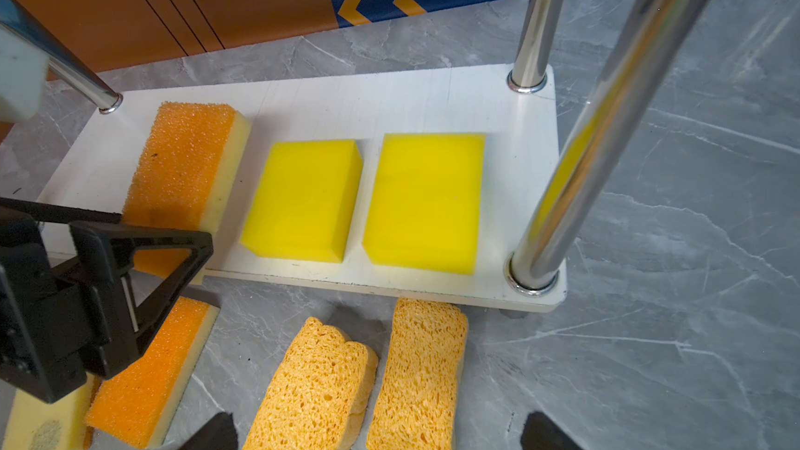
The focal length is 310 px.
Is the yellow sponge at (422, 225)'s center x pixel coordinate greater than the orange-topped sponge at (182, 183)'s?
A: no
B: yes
B
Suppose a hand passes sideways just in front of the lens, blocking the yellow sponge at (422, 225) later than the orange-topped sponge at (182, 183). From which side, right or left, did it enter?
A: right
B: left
B
